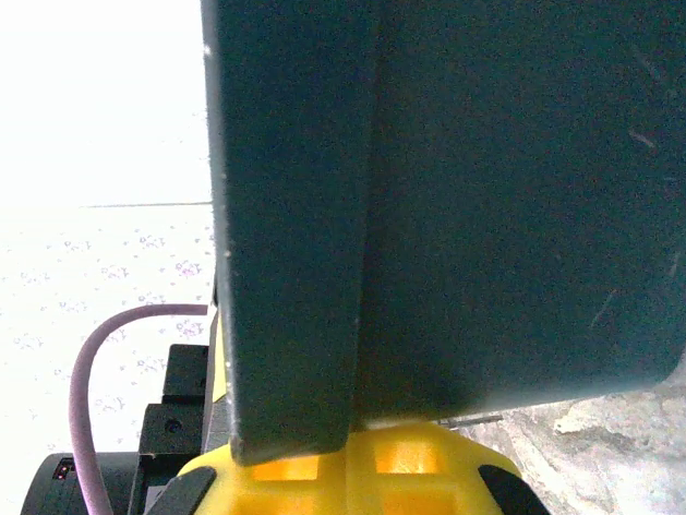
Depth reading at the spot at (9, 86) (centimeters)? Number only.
53.4
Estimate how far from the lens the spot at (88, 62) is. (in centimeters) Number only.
51.4
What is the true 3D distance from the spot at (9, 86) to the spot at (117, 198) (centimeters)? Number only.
28.9
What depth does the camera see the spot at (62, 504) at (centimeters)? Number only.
18.5
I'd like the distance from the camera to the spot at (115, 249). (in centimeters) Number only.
79.5
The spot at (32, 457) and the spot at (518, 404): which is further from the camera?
spot at (32, 457)
